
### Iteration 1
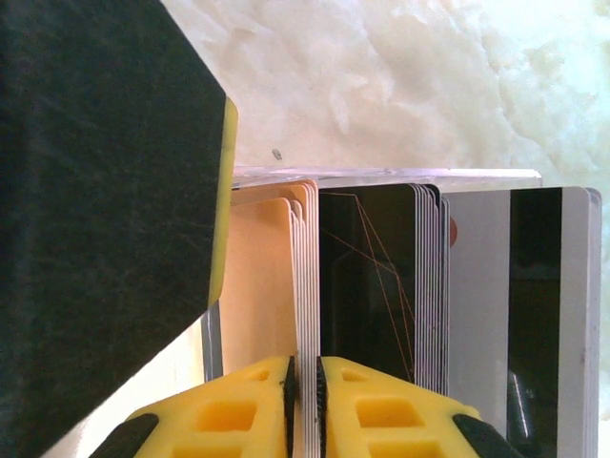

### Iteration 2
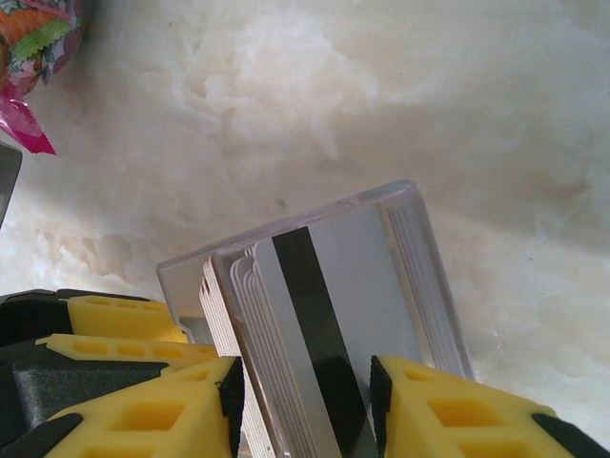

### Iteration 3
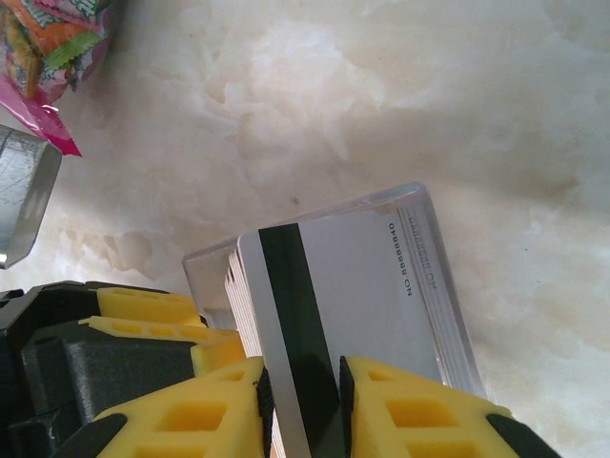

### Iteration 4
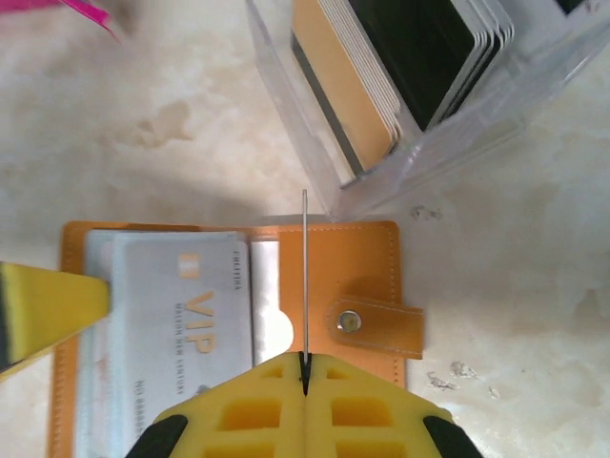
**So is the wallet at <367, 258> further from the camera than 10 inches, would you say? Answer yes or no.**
No.

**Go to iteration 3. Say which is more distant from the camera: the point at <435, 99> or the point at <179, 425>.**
point at <435, 99>

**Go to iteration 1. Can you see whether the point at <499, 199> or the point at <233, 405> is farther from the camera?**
point at <499, 199>

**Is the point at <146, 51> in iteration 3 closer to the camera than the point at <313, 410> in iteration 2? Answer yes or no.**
No.

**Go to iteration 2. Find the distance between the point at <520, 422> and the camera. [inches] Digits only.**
2.4

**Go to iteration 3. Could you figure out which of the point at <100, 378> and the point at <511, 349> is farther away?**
point at <511, 349>

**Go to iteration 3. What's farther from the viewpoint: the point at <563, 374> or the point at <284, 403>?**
point at <563, 374>

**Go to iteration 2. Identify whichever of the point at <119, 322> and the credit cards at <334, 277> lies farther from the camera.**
point at <119, 322>

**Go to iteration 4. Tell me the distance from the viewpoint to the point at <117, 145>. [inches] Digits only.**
9.6

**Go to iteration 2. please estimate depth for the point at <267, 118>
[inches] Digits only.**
6.3

